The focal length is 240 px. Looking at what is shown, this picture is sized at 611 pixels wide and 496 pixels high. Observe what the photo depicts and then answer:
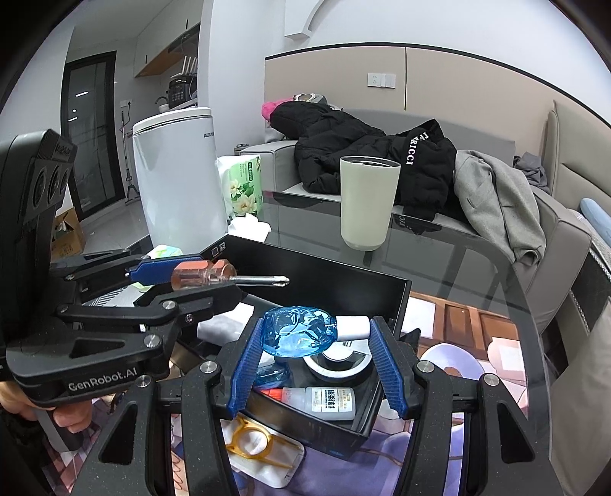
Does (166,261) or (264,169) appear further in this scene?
(264,169)

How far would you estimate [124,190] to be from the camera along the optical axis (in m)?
2.058

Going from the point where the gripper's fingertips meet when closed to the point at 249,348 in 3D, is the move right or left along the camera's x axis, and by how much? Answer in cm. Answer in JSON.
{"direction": "left", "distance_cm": 2.9}

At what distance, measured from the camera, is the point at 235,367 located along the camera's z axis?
7.7cm

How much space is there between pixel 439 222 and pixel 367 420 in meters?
0.690

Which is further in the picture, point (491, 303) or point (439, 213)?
point (439, 213)

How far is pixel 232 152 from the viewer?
136.4 centimetres

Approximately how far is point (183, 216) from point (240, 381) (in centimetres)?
30.4

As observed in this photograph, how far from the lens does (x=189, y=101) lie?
1131mm

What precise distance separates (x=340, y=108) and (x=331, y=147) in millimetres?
620

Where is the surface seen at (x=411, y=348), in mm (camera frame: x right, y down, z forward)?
(39, 35, 87)

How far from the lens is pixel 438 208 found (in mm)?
635

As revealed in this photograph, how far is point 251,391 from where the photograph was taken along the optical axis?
3.79 inches

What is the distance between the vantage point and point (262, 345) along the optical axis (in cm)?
11.1

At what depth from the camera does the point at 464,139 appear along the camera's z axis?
0.914m

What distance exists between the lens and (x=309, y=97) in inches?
45.52

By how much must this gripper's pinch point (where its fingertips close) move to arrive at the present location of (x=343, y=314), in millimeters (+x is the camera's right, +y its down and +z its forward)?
(23, 9, 77)

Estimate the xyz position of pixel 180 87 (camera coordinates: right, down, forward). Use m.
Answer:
(-1.025, -1.334, 1.163)

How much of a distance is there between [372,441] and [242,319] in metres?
0.142

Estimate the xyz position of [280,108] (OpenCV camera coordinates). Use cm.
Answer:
(-17.8, -76.5, 95.6)

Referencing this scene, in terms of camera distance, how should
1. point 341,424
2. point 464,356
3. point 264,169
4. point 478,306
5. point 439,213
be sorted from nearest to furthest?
point 341,424 → point 464,356 → point 478,306 → point 439,213 → point 264,169

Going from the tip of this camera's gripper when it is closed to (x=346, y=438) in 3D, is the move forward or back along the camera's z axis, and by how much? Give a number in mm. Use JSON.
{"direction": "back", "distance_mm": 47}

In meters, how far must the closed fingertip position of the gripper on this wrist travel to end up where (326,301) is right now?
0.078

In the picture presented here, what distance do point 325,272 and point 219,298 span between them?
9.1 centimetres

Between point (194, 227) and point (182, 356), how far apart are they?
0.245 metres

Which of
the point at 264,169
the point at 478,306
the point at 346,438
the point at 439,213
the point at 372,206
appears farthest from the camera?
the point at 264,169
